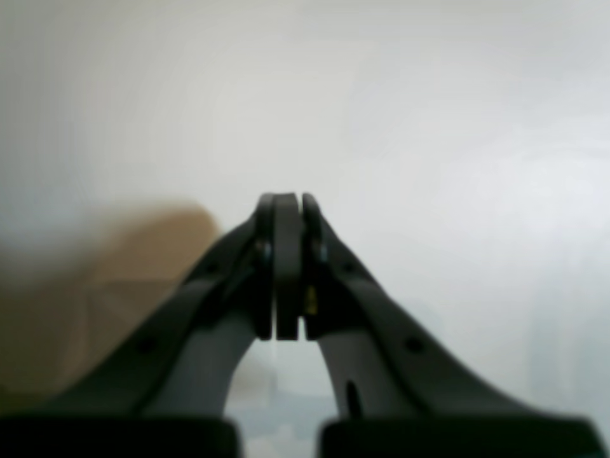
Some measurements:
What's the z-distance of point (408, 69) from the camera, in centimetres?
16.6cm
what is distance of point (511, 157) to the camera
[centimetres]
16.6cm
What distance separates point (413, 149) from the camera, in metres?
0.170m
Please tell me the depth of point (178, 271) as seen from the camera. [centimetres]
18.0cm
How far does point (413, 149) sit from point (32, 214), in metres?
0.203m
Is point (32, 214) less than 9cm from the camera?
No
